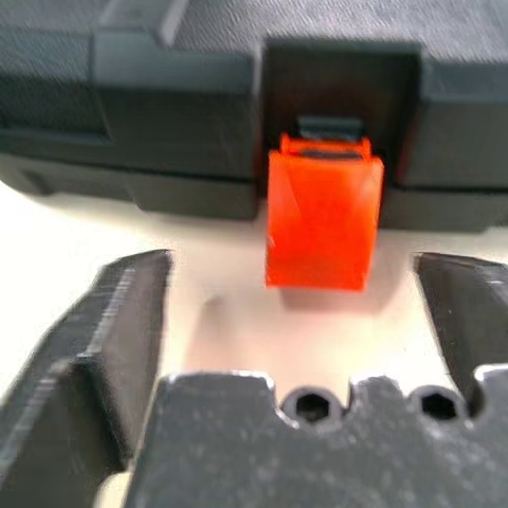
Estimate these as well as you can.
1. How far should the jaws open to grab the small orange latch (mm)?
26mm.
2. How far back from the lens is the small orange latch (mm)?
97mm.
